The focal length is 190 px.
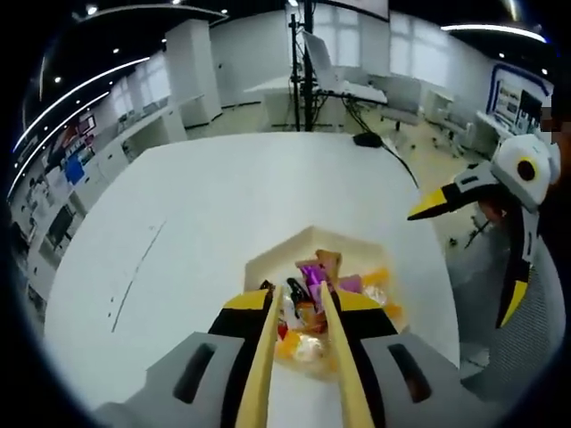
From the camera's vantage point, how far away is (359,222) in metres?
0.327

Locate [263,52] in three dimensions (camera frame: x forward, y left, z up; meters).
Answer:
(2.979, 0.788, 3.489)

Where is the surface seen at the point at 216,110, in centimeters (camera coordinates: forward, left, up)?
(348.5, 186.2, 226.3)

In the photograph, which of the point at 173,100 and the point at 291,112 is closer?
the point at 291,112

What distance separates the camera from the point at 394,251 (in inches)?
10.93

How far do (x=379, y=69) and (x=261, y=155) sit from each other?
13.997ft

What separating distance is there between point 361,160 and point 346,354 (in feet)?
1.623

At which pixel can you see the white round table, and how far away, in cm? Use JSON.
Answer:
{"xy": [223, 205], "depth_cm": 38.0}

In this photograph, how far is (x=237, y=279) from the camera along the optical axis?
0.261 metres

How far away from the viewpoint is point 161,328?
191 mm

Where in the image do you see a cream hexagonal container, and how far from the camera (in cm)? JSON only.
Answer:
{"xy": [314, 238], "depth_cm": 28.8}

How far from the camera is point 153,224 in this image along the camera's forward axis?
35.2cm

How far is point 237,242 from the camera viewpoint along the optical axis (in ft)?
1.021

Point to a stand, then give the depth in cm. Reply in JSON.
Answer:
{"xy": [309, 71], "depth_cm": 62.0}

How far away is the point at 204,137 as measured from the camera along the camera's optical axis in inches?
108.27

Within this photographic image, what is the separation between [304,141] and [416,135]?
2853 mm

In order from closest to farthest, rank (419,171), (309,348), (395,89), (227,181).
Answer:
1. (309,348)
2. (227,181)
3. (419,171)
4. (395,89)

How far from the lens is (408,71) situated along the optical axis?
285.9cm

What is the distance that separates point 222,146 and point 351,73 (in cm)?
403.7

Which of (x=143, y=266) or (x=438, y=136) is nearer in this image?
(x=143, y=266)
